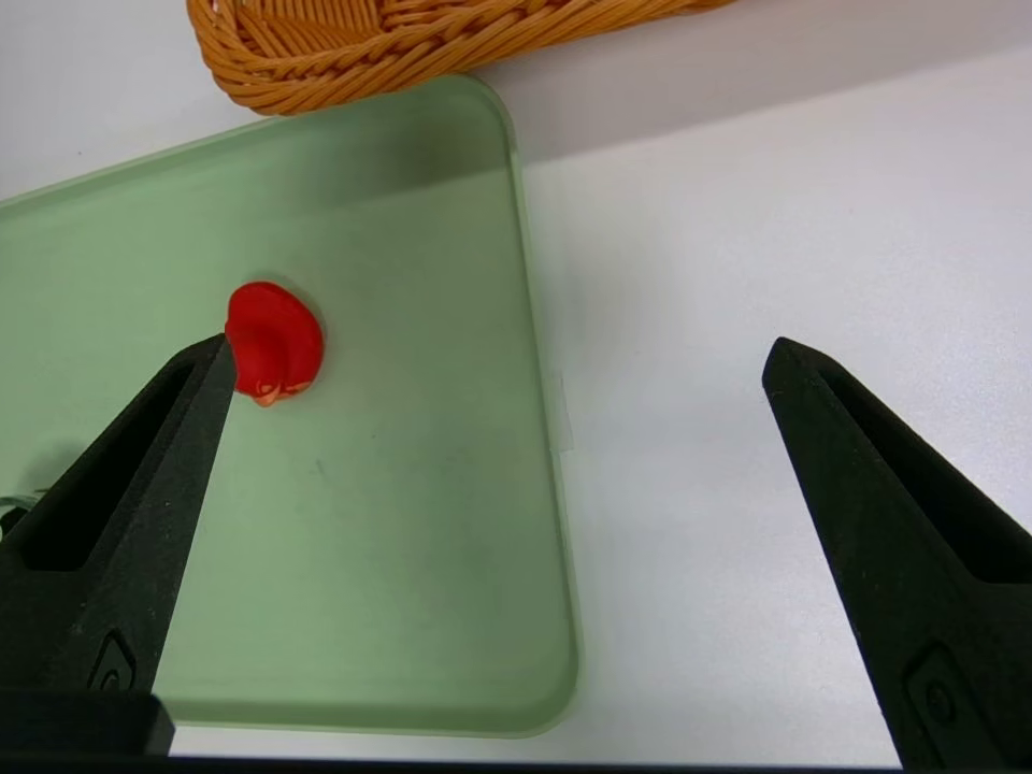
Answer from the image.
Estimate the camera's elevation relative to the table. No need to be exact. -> 11 in
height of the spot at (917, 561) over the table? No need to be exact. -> 8 in
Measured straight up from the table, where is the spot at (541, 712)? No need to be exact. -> 0 in
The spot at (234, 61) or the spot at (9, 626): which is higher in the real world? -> The spot at (9, 626)
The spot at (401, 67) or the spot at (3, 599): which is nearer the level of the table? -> The spot at (401, 67)
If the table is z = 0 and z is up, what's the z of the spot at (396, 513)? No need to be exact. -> 0 in
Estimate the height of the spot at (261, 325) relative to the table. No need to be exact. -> 1 in
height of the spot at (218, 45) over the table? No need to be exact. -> 4 in
